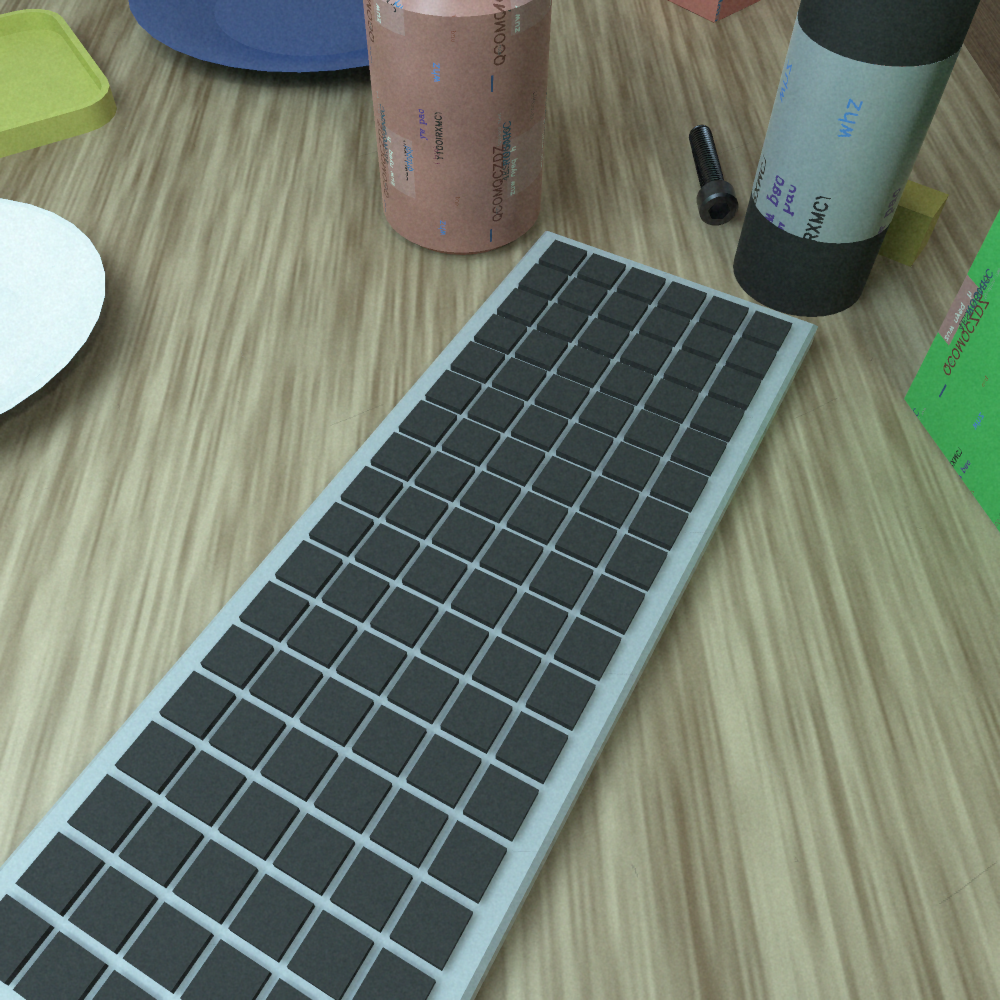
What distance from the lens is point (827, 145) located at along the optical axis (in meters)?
0.36

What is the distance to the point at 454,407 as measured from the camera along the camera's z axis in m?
0.36

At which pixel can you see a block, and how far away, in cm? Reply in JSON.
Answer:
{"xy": [912, 223], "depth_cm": 43.2}

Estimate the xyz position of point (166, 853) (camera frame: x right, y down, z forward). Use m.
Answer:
(-0.092, 0.097, 0.261)

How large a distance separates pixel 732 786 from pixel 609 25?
479 mm

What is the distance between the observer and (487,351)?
0.38 metres

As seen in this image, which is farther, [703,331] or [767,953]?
[703,331]

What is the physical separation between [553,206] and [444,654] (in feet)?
0.86

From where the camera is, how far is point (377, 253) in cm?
44.7

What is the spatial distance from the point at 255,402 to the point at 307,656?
13.0cm

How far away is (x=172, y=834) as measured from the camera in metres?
0.26

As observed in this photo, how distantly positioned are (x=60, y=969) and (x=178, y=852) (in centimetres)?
3.8

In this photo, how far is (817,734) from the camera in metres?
0.30

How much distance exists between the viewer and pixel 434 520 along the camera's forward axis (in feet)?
1.09

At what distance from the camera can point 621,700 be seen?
295mm

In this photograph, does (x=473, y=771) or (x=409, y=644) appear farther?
(x=409, y=644)

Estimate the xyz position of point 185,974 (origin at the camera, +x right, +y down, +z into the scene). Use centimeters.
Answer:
(-8.1, 12.2, 24.4)

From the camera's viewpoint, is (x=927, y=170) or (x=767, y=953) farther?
(x=927, y=170)
